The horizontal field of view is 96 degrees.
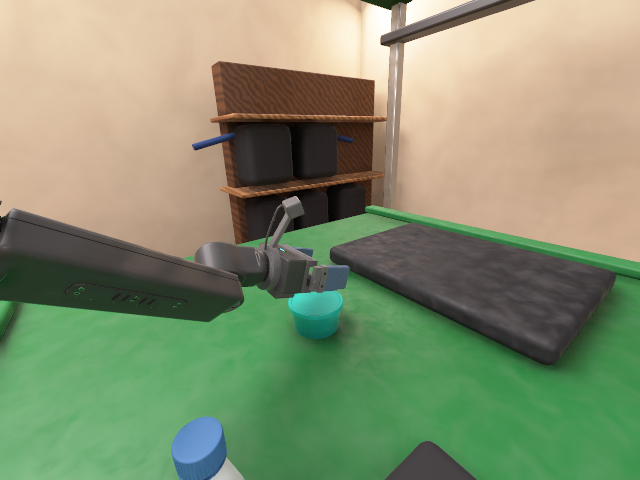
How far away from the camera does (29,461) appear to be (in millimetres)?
338

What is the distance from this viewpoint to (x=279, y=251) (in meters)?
0.439

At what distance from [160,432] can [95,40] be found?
6.163 ft

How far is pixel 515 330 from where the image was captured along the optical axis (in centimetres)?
46.7

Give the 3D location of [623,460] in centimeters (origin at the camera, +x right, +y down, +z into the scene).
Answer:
(33.8, 24.5, 31.9)

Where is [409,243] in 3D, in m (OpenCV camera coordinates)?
(0.261, 0.010, 0.838)

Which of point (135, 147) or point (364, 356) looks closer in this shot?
point (364, 356)

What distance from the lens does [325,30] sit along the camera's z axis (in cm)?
216.1

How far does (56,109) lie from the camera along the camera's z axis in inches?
55.67

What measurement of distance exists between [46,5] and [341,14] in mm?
1800

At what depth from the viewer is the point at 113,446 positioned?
35.2 centimetres

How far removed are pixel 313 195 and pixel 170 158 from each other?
90.9 cm

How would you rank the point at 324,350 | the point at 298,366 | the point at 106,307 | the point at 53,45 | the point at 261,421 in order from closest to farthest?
the point at 106,307, the point at 261,421, the point at 298,366, the point at 324,350, the point at 53,45

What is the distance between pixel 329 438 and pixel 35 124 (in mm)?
1902

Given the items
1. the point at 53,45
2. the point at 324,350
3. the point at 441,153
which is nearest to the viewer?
the point at 324,350

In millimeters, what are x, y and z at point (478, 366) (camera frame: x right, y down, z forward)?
(251, 200, 454)

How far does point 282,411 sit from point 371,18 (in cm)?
273.6

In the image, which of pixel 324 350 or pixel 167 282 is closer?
pixel 167 282

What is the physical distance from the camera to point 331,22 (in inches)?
85.59

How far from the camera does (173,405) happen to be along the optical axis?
404 mm

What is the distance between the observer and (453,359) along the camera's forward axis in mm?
470

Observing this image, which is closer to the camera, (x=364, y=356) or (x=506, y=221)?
(x=364, y=356)

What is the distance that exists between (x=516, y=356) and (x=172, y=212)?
1.906 meters
